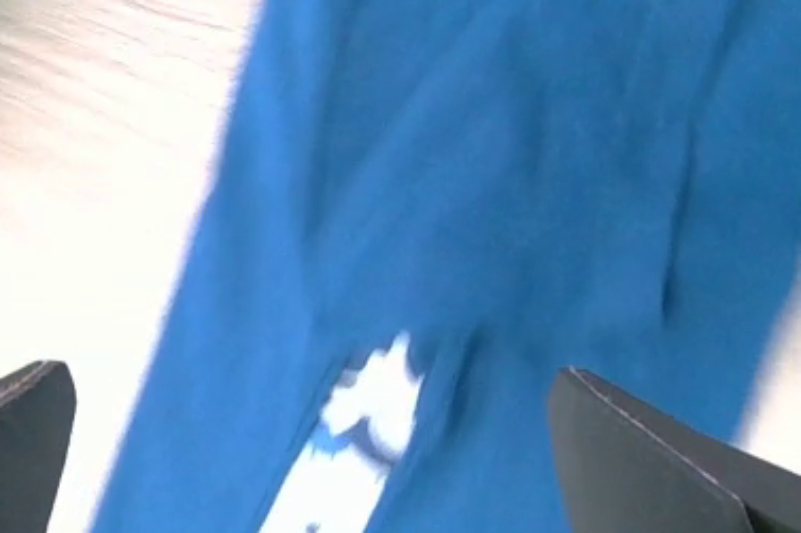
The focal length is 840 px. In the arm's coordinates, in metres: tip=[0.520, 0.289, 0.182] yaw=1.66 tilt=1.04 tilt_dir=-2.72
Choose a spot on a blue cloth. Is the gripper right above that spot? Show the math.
Blue cloth: at (544, 115)
Spot straight below the gripper: (533, 363)
Error right in the image ≈ 0.007 m
Error up in the image ≈ 0.085 m
Image right, in the arm's axes = (cos(yaw), sin(yaw)) = (cos(1.66), sin(1.66)) = (-0.089, 0.996)
Image up, in the arm's axes = (-sin(yaw), cos(yaw)) = (-0.996, -0.089)
Move = error right × image right + error up × image up = 0.007 × (-0.089, 0.996) + 0.085 × (-0.996, -0.089) = (-0.085, -0.001) m
Goal = tip + move = (0.520, 0.289) + (-0.085, -0.001) = (0.435, 0.288) m
Distance to move = √((-0.085)² + (-0.001)²) = 0.085 m
Lined up (within 0.02 m)? 0.085 ≥ 0.02, so no
